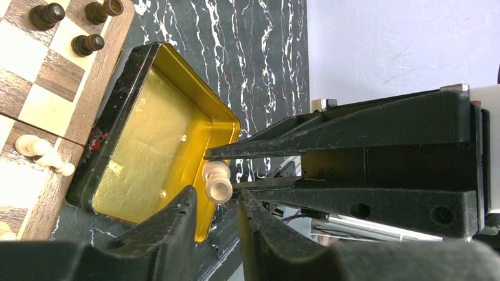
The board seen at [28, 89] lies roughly 159 millimeters from the fingertips.
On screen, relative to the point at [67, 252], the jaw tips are higher.
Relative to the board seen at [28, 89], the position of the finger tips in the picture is lower.
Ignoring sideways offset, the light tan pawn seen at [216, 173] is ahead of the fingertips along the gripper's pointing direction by 5 millimeters.
